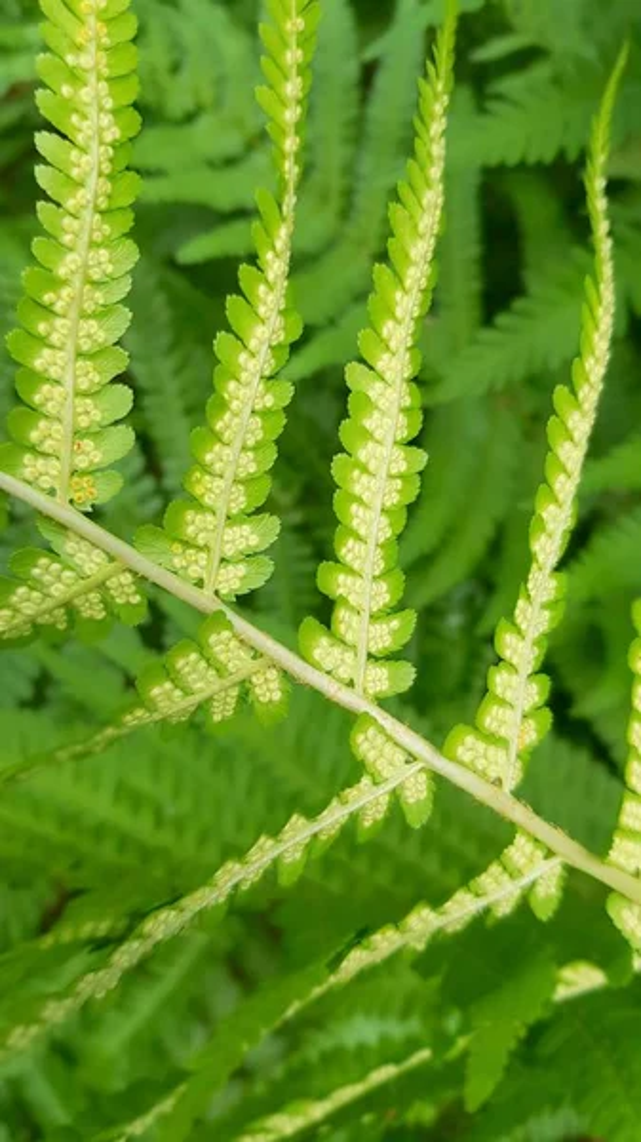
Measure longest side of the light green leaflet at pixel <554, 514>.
10 centimetres

